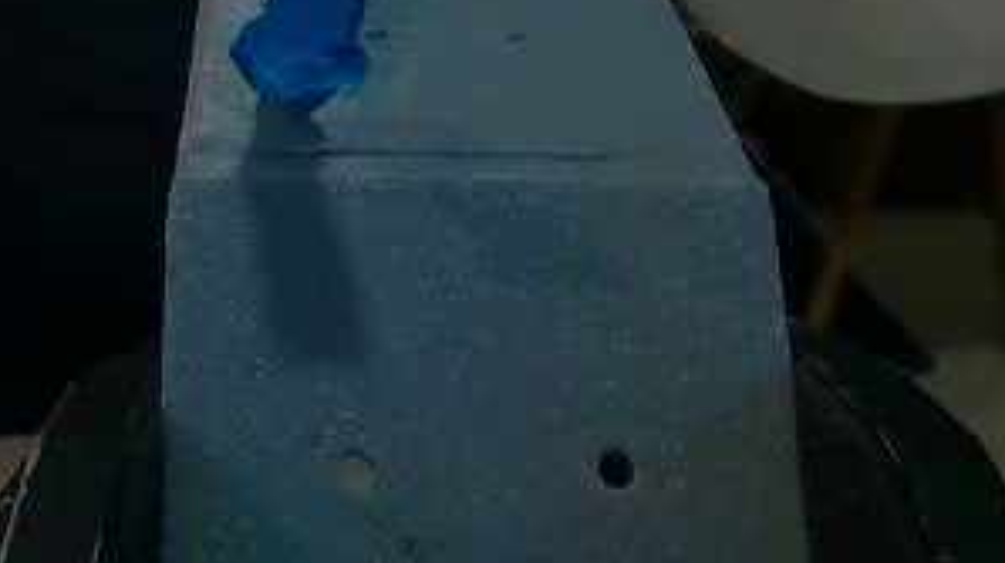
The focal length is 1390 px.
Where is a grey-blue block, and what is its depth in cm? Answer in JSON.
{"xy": [487, 530], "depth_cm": 9.2}
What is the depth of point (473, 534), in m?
0.092
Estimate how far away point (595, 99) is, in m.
0.105
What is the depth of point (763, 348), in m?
0.096
